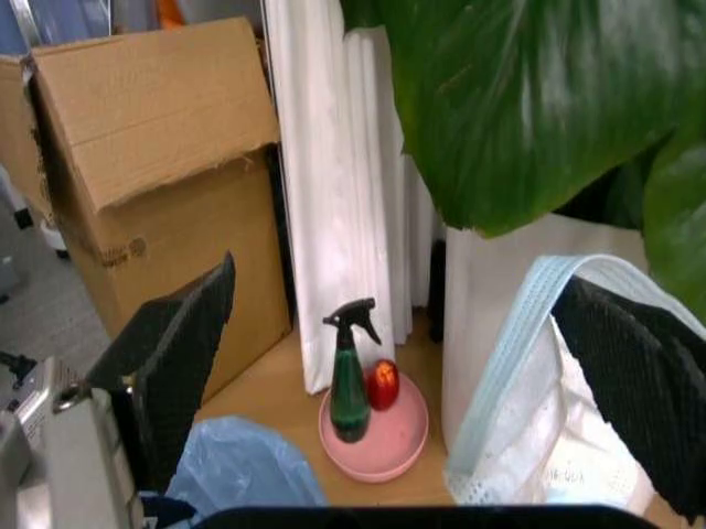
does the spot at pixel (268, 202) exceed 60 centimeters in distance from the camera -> yes
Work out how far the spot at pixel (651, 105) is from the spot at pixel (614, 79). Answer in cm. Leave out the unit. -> 1.8
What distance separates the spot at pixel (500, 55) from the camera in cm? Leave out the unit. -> 20.4
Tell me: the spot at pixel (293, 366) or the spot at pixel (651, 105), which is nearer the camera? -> spot at pixel (651, 105)
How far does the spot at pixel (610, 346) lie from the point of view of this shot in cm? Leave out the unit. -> 9.2
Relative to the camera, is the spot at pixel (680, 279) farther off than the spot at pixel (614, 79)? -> yes
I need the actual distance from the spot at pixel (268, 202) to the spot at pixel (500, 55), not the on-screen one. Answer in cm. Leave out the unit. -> 63.4
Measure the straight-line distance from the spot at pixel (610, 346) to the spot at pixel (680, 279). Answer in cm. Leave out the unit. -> 23.6
